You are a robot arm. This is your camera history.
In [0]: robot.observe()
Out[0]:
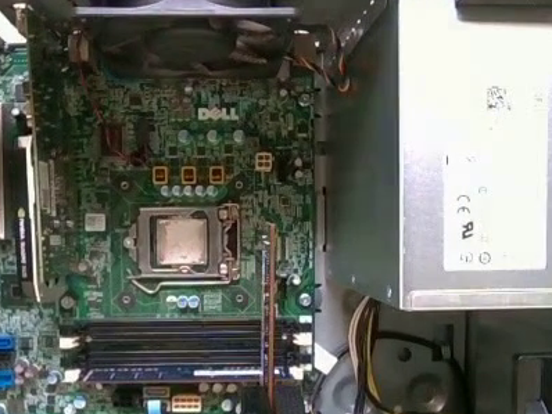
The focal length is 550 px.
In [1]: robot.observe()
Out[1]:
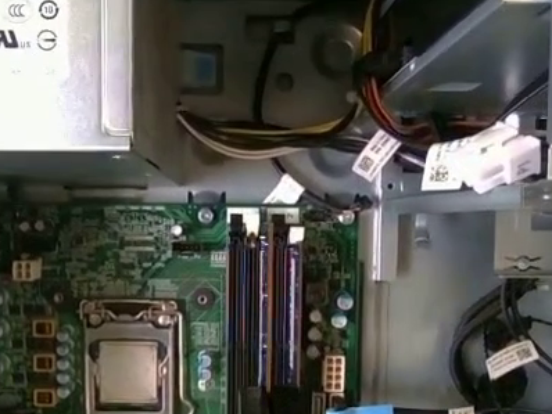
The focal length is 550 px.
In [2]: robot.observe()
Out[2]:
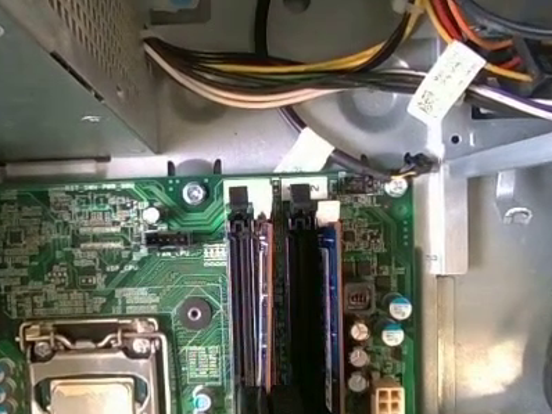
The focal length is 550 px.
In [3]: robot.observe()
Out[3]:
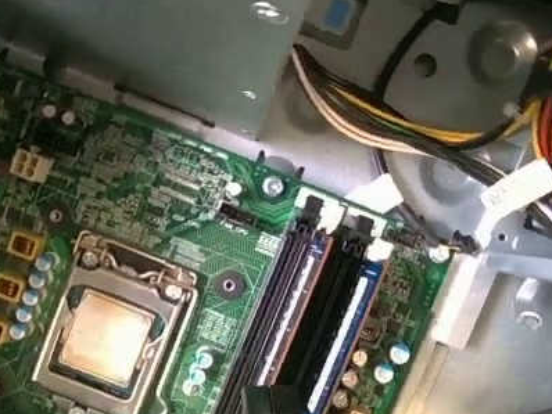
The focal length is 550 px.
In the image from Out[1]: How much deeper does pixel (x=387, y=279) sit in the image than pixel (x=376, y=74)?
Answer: 5.6 centimeters
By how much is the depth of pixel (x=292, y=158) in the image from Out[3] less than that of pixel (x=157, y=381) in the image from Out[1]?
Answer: 4.0 centimeters
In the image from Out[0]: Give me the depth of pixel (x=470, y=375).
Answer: 37.6 centimeters
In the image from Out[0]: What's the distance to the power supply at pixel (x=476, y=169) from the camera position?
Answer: 23.3 centimeters
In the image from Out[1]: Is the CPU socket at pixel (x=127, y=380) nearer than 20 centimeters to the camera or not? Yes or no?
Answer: No
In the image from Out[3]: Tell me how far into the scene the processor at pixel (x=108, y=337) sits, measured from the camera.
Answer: 21.0 centimeters
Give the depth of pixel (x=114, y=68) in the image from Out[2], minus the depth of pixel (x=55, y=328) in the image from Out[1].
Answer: -14.4 centimeters
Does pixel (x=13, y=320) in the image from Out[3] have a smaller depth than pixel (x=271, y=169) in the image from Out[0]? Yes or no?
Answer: Yes
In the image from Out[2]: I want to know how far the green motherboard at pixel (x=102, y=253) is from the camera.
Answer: 19.3 centimeters
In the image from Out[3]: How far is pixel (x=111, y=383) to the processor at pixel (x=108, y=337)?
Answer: 1.9 centimeters
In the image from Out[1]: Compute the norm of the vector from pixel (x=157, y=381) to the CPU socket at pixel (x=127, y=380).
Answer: 1.6 centimeters
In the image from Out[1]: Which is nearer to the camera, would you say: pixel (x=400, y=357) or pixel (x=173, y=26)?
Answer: Pixel (x=173, y=26)
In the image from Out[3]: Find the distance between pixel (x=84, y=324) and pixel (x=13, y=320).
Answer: 3.0 centimeters
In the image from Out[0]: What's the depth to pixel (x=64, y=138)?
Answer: 33.0 centimeters
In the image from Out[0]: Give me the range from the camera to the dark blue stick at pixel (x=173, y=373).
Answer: 33.3 centimeters
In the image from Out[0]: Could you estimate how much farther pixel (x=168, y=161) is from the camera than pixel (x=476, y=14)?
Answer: 12.5 centimeters
